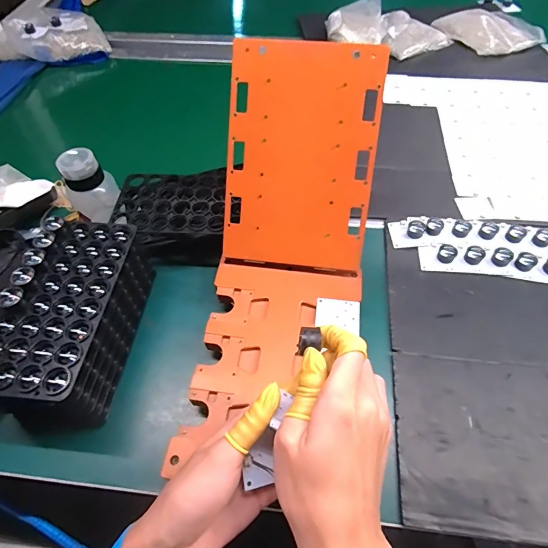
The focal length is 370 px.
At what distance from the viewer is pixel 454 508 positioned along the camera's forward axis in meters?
0.333

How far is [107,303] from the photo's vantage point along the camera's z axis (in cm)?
36.5

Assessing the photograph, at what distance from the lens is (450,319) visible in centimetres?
43.8

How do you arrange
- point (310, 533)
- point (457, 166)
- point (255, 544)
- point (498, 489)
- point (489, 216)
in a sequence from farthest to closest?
point (457, 166), point (489, 216), point (255, 544), point (498, 489), point (310, 533)

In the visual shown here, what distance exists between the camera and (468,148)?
61.1 cm

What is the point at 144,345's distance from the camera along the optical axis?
431 mm

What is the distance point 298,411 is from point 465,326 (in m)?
0.281

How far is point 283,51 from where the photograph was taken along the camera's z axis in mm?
388

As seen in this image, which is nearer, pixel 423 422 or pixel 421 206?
pixel 423 422

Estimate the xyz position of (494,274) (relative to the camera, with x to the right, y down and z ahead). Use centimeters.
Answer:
(27.6, 0.0, 46.7)

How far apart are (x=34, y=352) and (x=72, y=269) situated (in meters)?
0.091

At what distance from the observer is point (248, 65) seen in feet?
1.290

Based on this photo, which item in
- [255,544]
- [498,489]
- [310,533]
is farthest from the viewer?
[255,544]

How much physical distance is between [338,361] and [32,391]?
0.259m

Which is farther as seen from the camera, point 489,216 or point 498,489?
point 489,216

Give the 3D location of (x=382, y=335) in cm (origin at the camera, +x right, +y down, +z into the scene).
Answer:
(12.2, 6.9, 42.1)

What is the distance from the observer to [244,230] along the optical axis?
43.5cm

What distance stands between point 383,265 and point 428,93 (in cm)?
40.4

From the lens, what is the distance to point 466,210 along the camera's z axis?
0.530m

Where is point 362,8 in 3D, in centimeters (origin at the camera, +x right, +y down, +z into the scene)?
(18.6, -55.7, 78.6)

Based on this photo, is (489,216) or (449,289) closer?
(449,289)

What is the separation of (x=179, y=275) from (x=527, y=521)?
17.23 inches

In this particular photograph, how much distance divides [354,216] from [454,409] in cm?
22.3
